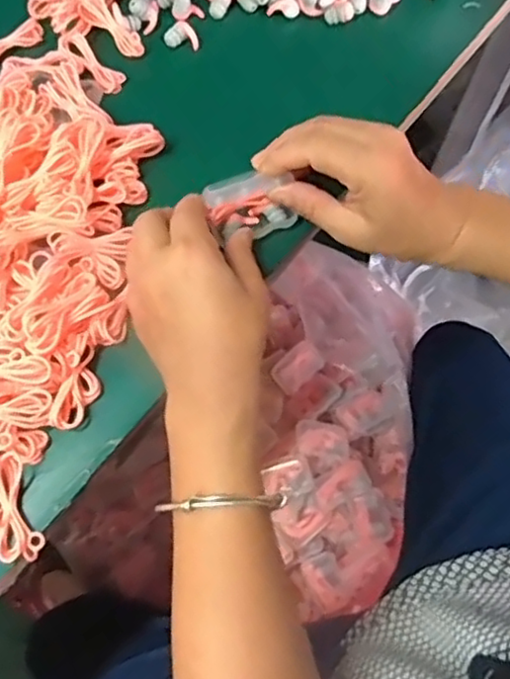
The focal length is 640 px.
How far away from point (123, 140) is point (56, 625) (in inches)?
18.08

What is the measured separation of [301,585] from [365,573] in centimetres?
6.6

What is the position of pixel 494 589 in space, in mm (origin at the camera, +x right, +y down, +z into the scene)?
(140, 147, 389)

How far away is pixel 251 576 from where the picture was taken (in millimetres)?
303

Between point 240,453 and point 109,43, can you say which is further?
point 109,43

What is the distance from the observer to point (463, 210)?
38.2 cm

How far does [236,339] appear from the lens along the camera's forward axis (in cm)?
32.4

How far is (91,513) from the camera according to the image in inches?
26.47

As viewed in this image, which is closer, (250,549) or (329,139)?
(250,549)

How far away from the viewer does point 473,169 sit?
0.880 m

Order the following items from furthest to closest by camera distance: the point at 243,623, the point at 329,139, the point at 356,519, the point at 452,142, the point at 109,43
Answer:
1. the point at 452,142
2. the point at 356,519
3. the point at 109,43
4. the point at 329,139
5. the point at 243,623

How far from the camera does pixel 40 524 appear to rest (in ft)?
1.139

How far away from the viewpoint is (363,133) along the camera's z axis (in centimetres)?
35.6

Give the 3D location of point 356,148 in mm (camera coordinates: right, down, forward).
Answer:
(55, -104, 349)

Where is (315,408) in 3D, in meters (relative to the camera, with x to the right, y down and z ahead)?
(0.062, 0.071, 0.667)

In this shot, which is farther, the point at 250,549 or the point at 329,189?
the point at 329,189

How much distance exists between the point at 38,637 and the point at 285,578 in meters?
0.388

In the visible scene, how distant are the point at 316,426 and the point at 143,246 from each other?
13.74 inches

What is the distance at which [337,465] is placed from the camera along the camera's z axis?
25.84 inches

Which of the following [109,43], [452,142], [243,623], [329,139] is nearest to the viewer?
[243,623]

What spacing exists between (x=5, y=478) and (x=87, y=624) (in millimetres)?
339

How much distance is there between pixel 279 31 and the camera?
18.81 inches

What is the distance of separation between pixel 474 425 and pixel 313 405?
0.529 ft
